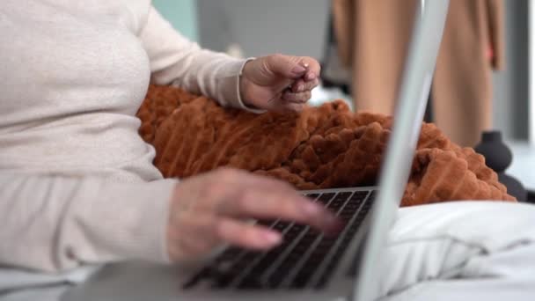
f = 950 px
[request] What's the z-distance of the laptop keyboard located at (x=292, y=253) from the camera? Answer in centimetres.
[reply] 99.3
